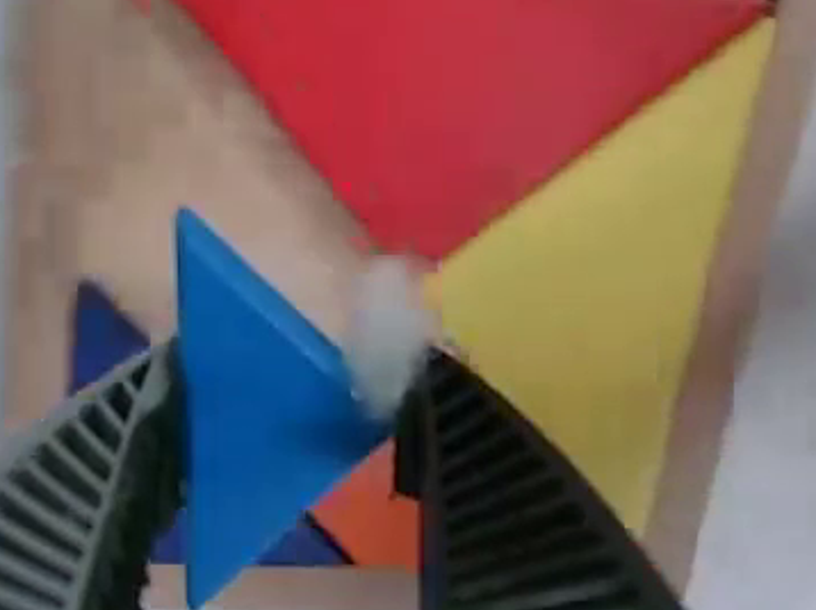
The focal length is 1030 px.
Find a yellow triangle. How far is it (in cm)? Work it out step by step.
Position in the image: (570, 301)
Endpoints: (493, 221), (705, 275)
Span in pixels = sqrt((705 - 493)^2 + (275 - 221)^2) = 219 px
Real span ≈ 3.7 cm
Distance from the camera = focal length * real span / span in pixels = 1030 * 3.7 / 219 = 17.4 cm
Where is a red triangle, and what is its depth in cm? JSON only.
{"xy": [434, 85], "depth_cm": 15.9}
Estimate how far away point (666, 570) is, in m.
0.187
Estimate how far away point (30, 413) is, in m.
0.173
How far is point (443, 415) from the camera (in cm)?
11.0
